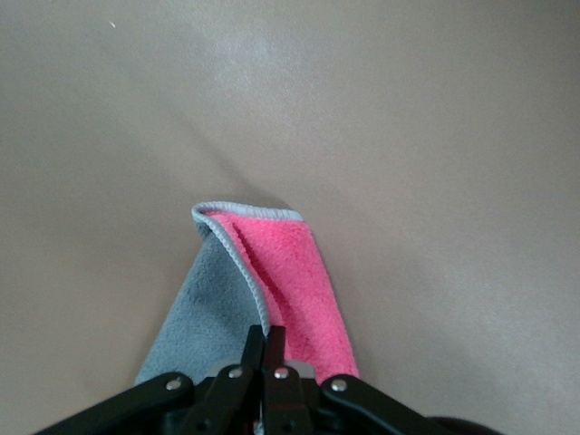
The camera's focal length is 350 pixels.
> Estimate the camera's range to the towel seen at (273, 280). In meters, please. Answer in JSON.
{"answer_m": 0.169}
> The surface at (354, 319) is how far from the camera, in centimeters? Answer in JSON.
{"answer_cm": 18.8}
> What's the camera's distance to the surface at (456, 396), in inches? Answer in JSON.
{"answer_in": 7.4}
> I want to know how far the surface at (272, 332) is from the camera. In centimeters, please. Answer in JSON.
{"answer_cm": 15.0}
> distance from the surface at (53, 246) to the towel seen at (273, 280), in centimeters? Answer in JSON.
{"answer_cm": 13.1}
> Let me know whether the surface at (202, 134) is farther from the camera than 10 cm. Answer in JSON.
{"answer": true}
